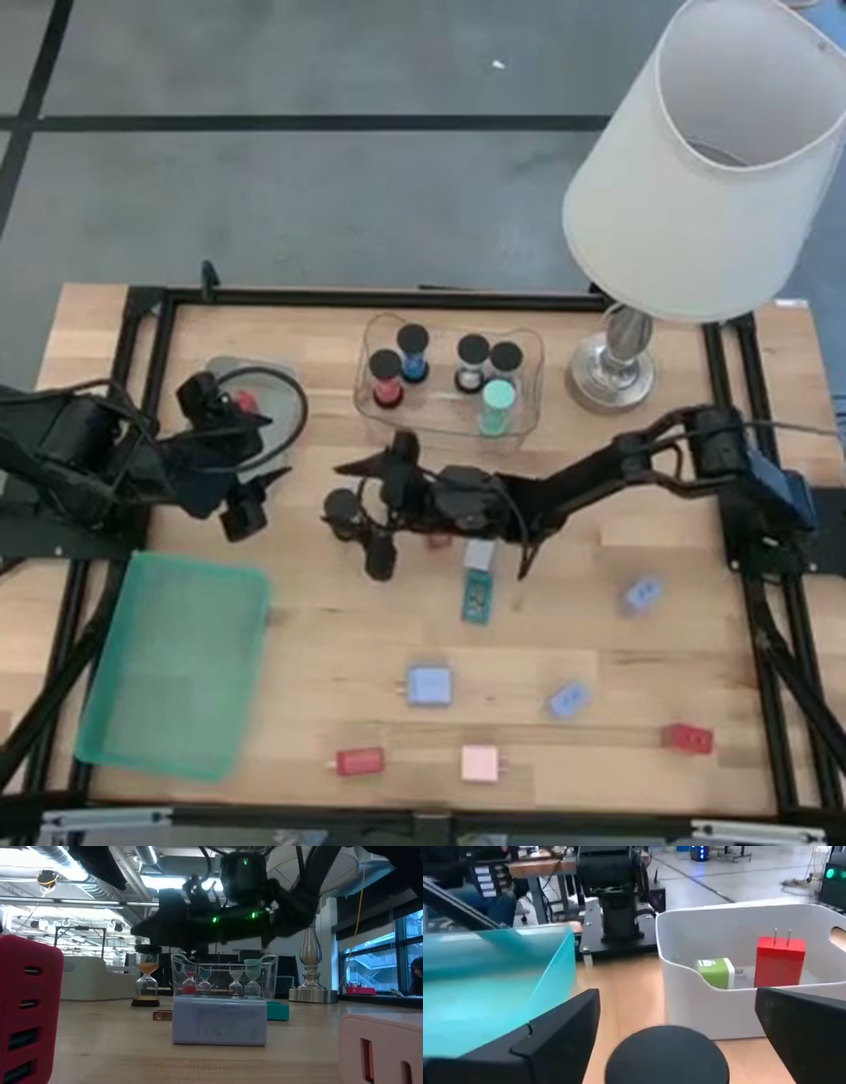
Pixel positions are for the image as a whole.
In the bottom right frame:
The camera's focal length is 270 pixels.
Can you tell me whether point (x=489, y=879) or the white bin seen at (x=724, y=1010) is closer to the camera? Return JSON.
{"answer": "white bin seen at (x=724, y=1010)"}
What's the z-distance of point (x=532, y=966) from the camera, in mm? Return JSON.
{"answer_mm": 393}
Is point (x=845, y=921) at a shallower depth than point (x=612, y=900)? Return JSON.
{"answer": true}
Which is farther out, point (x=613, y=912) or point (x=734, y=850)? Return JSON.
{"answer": "point (x=734, y=850)"}
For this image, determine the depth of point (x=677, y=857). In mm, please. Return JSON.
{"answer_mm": 5136}
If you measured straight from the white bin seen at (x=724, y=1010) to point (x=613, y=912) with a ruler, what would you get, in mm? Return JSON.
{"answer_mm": 228}
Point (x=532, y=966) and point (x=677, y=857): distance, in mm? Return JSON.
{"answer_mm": 5269}
